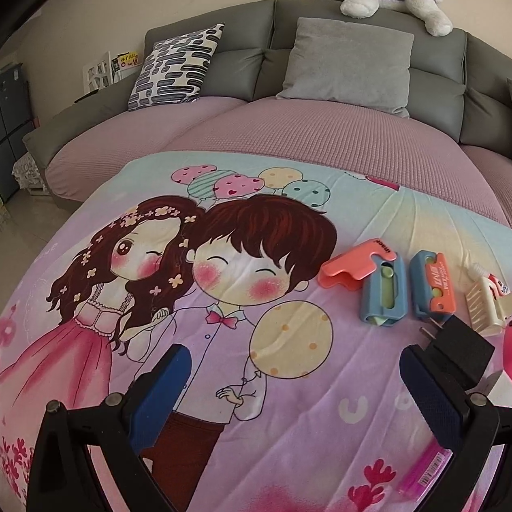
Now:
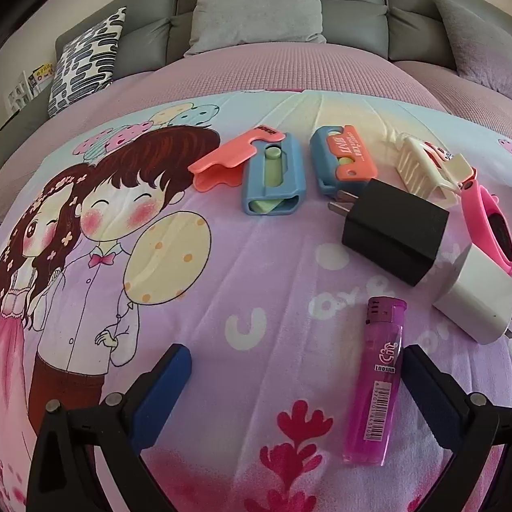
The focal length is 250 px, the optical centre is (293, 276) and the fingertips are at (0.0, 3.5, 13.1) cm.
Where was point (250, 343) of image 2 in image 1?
[355, 419]
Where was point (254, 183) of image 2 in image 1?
[374, 301]
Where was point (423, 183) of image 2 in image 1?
[483, 318]
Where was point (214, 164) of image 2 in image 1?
[342, 271]
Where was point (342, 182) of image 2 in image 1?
[433, 312]
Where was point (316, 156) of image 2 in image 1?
[415, 279]
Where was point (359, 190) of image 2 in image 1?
[442, 320]
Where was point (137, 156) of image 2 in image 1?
[255, 221]
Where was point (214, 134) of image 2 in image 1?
[331, 226]
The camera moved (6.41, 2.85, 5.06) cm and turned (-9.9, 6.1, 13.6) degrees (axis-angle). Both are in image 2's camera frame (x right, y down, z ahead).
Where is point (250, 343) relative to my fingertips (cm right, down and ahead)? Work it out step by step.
In image 1: (355, 419)
Lens distortion: too large to triangulate
Depth by eye ≈ 11.2 cm
Right of the camera = (x − centre x) × depth / focal length = (250 − 293) × 11.2 / 250 = -1.9 cm
Down from the camera = (y − centre y) × depth / focal length = (343 − 276) × 11.2 / 250 = 3.0 cm
Offset = (right, down, depth) − fingertips = (-1.9, 3.0, 11.2) − (0.0, 3.5, 13.1) = (-1.9, -0.5, -1.9) cm
If I closed now, would that point be between the fingertips? maybe
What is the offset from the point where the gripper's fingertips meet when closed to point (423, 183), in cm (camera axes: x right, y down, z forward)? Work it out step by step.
In image 1: (483, 318)
Lens distortion: too large to triangulate
Depth by eye ≈ 13.8 cm
Right of the camera ≈ 8.4 cm
Down from the camera ≈ -6.1 cm
Offset = (right, down, depth) − fingertips = (8.4, -6.1, 13.8) − (0.0, 3.5, 13.1) = (8.4, -9.6, 0.7) cm
If I closed now, would that point be between the fingertips? no
